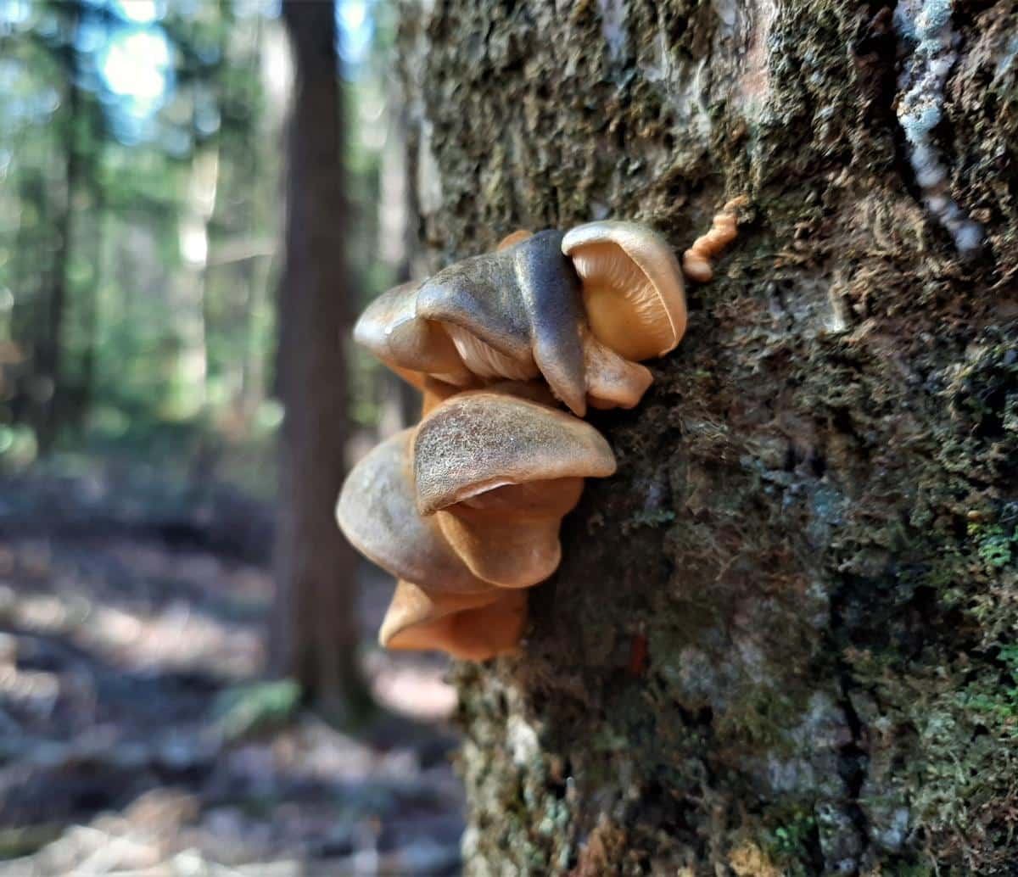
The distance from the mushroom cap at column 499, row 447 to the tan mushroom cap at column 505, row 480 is 0.3 inches.
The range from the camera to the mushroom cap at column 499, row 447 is 9.7 inches.
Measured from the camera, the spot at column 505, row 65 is 12.4 inches away.
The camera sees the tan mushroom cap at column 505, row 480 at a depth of 9.7 inches.
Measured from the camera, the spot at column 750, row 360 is 10.3 inches away.
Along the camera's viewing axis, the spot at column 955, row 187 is 9.1 inches out.
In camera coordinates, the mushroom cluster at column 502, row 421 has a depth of 9.9 inches.
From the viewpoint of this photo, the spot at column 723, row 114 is 10.4 inches away.
